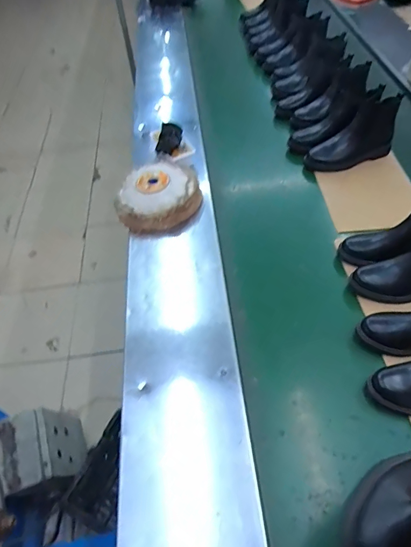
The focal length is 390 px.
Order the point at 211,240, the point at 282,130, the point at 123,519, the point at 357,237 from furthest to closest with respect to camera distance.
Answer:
the point at 282,130 → the point at 211,240 → the point at 357,237 → the point at 123,519

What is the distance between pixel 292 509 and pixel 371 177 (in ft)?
2.865

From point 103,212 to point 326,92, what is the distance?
4.255 feet

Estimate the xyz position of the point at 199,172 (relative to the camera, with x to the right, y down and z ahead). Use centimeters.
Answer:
(-1.8, -30.0, 115.1)

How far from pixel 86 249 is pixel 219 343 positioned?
1379 mm

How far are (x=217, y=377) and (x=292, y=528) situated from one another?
0.892ft

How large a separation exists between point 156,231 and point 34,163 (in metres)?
1.898

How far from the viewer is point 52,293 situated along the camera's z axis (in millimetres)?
1913

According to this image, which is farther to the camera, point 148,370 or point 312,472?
point 148,370

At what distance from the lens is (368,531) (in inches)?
17.88

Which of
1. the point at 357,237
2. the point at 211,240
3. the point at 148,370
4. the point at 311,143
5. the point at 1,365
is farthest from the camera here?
the point at 1,365

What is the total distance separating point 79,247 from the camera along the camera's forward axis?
2017 mm

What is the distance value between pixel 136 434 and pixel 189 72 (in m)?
1.362

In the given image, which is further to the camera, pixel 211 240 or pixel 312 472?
pixel 211 240

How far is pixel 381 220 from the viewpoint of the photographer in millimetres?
1021

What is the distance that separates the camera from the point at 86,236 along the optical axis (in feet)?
6.722

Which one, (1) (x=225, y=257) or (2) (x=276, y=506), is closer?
(2) (x=276, y=506)

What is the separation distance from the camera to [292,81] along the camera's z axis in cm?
132.6

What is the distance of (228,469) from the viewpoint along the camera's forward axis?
65.9cm

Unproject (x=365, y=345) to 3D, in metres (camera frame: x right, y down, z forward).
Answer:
(0.324, 0.147, 0.789)

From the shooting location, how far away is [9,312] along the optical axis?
1839 mm

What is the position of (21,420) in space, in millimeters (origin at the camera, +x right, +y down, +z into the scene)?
(-538, 431, 1139)

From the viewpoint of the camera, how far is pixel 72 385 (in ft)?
5.215
